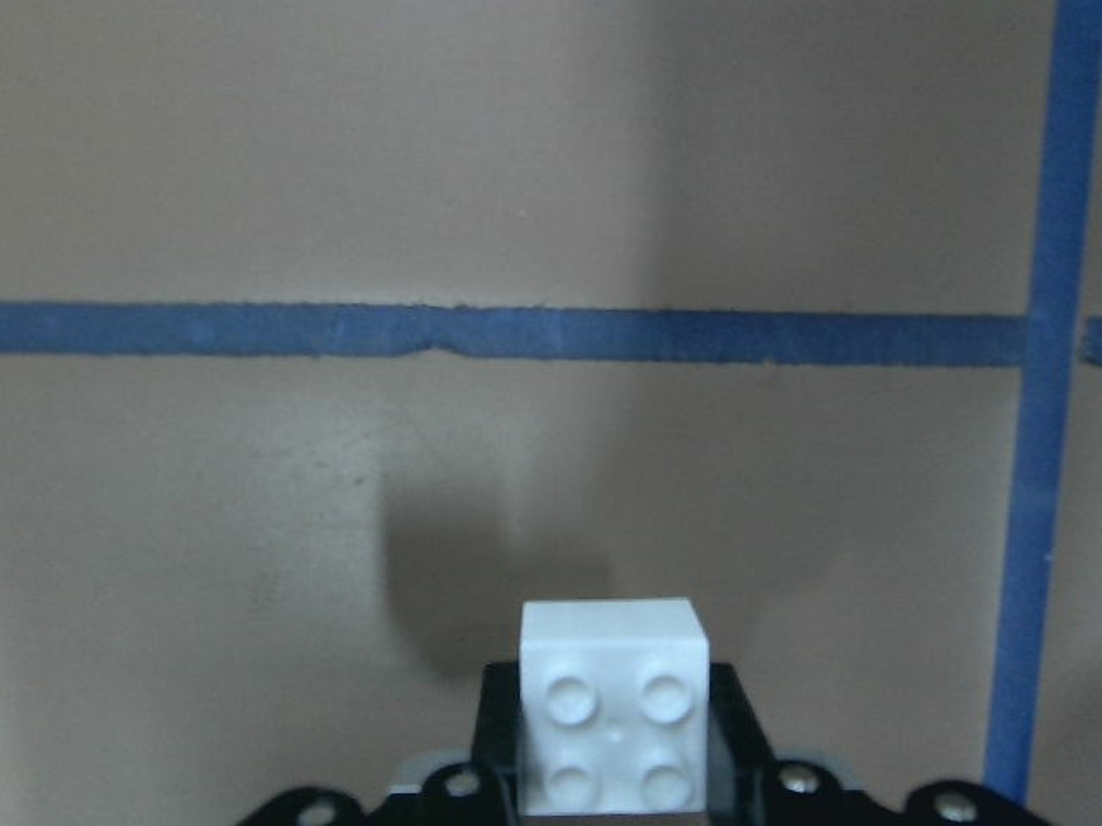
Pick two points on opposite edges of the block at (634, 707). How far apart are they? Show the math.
Actual size: about 3.2 cm
Endpoints: (522, 707), (706, 707)
Size in the image = 706 - 522 = 184 px
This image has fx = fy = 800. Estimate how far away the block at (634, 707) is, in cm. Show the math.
Distance from the camera = focal length * actual size / size in the image = 800 * 3.2 / 184 = 13.9 cm
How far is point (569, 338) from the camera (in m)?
0.16
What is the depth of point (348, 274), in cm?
15.7
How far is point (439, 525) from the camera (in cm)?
16.4
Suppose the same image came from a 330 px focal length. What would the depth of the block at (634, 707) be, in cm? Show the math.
Distance from the camera = focal length * actual size / size in the image = 330 * 3.2 / 184 = 5.7 cm
